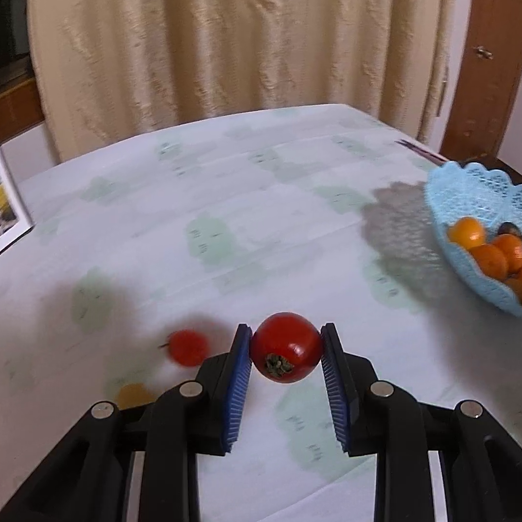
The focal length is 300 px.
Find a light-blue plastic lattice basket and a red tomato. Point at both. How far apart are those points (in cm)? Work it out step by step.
Light-blue plastic lattice basket: at (471, 190), depth ≈ 29.9 cm
Red tomato: at (285, 348), depth ≈ 10.8 cm
Offset in the image plane ≈ 24.6 cm
Depth offset = 29.9 - 10.8 = 19.1 cm
Distance = √(offset in the image plane² + depth offset²) = √(24.6² + 19.1²) = 31.1 cm
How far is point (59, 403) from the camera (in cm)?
15.0
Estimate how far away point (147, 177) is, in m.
0.35
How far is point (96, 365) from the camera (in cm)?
17.7
